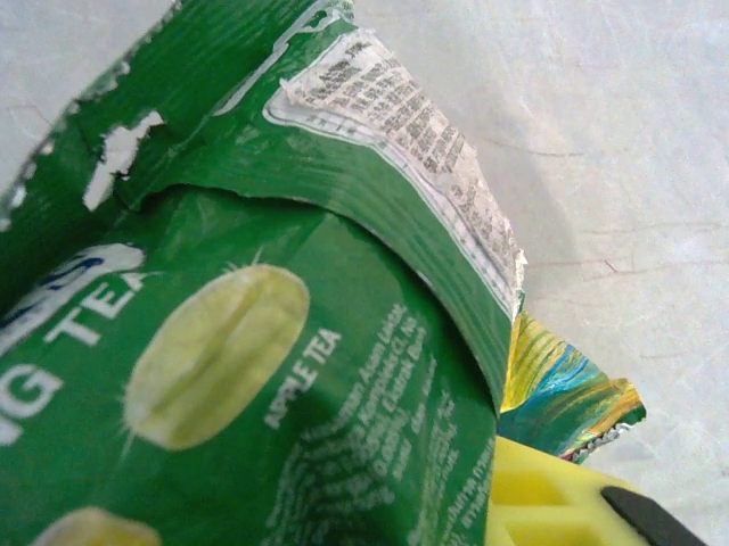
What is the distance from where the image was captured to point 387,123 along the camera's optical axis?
7.3 centimetres

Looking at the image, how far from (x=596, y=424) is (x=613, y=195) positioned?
7.2 centimetres

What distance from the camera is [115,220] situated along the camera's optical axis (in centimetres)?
6.2

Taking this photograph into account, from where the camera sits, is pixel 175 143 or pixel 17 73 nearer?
pixel 175 143

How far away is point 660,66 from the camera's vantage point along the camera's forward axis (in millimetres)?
143

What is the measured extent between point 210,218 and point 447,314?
0.036m

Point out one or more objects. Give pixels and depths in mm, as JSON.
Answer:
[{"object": "yellow-teal packet", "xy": [564, 398], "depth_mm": 114}]

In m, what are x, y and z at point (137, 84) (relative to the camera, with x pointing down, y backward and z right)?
(-0.028, -0.064, -0.032)

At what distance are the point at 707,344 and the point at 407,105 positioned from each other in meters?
0.134

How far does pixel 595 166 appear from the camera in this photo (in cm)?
14.1

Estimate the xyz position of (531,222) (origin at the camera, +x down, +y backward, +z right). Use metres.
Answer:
(-0.016, -0.139, 0.054)

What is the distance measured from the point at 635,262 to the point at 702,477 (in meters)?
0.073

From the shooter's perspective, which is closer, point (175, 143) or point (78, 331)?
point (78, 331)

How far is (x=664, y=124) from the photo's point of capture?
0.143 meters

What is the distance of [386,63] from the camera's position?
8.1cm

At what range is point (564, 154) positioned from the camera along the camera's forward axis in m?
0.140

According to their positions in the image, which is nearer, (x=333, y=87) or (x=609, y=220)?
(x=333, y=87)

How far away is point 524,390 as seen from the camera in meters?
0.112
